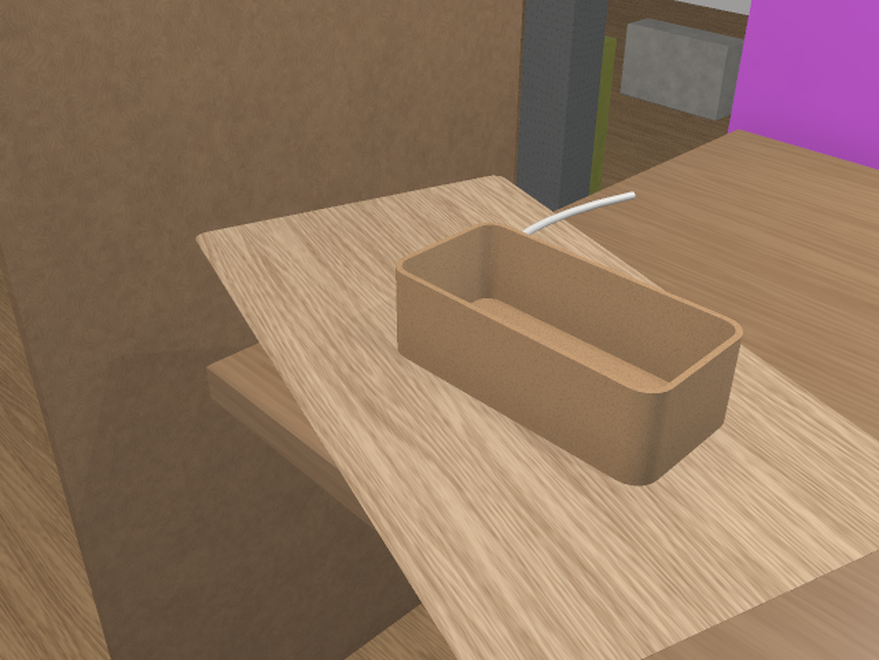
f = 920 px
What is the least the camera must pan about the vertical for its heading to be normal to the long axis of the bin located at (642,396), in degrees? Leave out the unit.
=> 45
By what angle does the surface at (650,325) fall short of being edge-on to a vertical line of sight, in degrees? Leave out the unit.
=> 0
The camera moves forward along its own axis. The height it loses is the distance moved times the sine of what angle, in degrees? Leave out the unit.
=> 32
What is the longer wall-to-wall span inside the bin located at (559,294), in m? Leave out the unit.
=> 0.201
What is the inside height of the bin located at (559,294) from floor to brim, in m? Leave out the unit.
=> 0.060
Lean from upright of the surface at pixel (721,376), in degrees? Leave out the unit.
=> 0
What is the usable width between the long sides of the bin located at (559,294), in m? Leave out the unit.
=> 0.094
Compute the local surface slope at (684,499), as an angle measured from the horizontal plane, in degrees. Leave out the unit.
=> 0
